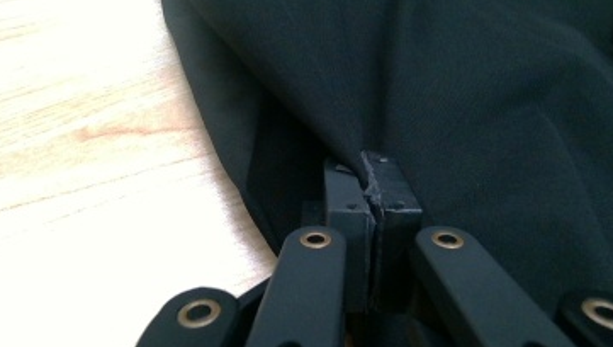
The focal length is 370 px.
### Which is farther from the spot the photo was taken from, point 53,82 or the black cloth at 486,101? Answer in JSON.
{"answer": "black cloth at 486,101"}

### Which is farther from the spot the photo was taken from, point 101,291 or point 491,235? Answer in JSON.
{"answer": "point 491,235"}

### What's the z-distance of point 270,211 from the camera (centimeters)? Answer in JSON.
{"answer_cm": 9.8}

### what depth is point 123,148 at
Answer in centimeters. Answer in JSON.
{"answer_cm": 10.9}

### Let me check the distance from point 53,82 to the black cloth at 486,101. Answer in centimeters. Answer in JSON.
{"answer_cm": 14.8}

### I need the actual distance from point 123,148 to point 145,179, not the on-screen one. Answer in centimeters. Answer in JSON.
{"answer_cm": 1.2}

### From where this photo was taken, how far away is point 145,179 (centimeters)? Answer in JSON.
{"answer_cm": 10.7}

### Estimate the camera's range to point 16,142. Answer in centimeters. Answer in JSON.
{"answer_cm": 10.3}

